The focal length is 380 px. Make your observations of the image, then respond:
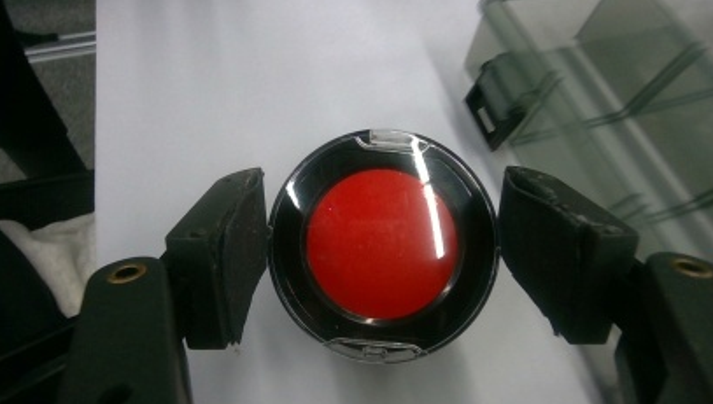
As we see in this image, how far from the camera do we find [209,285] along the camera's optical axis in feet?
0.23

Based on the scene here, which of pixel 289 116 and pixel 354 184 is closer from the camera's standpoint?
pixel 354 184

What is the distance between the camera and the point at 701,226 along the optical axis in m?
0.15

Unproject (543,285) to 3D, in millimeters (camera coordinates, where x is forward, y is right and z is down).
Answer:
(82, 41, 18)

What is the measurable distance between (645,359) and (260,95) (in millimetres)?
158

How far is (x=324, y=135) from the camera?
0.16m

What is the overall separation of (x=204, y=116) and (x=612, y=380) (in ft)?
0.60

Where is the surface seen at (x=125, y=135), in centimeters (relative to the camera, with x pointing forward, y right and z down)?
(15.7, -9.6, -2.8)

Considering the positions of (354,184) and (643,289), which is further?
(354,184)

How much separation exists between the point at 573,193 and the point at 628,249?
0.02m

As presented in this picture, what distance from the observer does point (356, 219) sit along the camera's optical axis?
9.2cm

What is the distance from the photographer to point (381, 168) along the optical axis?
95mm

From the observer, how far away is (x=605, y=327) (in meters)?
0.07

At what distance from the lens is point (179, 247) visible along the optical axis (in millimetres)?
67

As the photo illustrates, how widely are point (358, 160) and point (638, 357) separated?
0.07 metres

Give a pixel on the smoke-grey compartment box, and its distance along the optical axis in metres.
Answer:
[615, 98], 0.176 metres

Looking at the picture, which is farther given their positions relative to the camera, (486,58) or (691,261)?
(486,58)

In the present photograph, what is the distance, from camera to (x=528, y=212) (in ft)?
0.28
